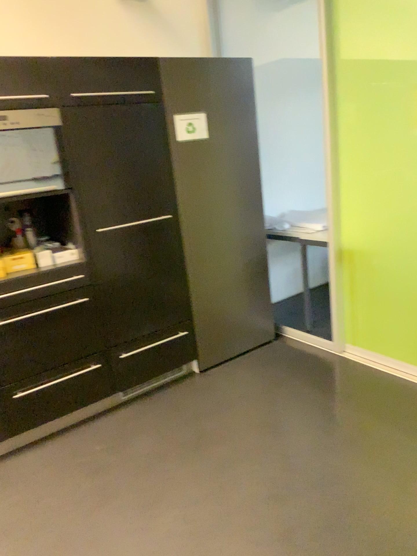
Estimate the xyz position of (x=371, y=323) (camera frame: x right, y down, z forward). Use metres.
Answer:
(0.99, 0.31, 2.80)

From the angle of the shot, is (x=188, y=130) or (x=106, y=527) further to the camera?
(x=188, y=130)

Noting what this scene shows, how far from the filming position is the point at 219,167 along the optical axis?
9.40 ft

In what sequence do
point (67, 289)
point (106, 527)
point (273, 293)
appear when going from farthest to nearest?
point (273, 293)
point (67, 289)
point (106, 527)

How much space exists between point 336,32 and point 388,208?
0.99 meters

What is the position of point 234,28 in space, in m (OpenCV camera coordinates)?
(0.21, -1.87, 3.56)

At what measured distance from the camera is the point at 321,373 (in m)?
2.80

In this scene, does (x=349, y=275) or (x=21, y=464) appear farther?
(x=349, y=275)

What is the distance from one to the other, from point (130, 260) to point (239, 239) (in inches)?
31.4

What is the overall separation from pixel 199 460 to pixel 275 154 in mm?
2681

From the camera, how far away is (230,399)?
8.62 feet

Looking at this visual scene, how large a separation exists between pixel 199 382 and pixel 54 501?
44.0 inches

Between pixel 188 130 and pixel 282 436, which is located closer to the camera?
pixel 282 436

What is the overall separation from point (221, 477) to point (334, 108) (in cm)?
202

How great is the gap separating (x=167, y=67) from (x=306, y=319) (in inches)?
83.7

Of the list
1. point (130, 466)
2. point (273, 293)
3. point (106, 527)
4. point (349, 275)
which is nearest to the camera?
point (106, 527)

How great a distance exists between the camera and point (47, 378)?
2.39m

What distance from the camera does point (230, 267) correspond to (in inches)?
119

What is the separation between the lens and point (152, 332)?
9.02ft

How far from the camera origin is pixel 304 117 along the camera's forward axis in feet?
13.4

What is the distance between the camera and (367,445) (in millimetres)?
2105

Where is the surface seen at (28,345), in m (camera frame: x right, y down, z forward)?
(-0.89, 0.37, 2.31)

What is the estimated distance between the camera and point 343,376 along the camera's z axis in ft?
8.97
